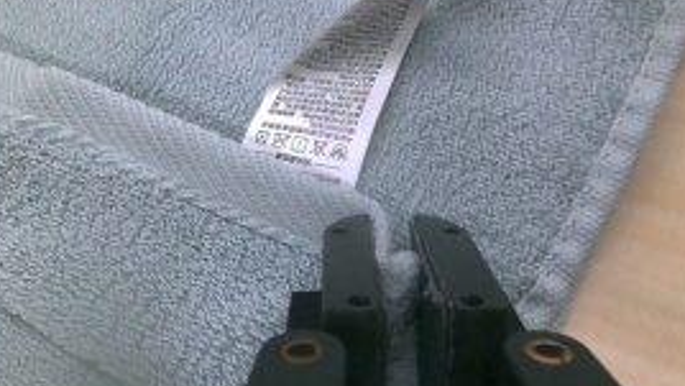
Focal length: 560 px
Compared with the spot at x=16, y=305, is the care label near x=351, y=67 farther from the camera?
yes
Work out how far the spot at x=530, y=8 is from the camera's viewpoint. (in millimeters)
131 millimeters.
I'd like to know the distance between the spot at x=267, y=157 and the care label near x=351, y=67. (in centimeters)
3.7 centimeters or so.
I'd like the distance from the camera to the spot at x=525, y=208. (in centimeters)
The depth is 9.9 centimeters.
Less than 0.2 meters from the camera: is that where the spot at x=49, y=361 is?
yes
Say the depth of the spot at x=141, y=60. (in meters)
Looks like 0.168 meters.
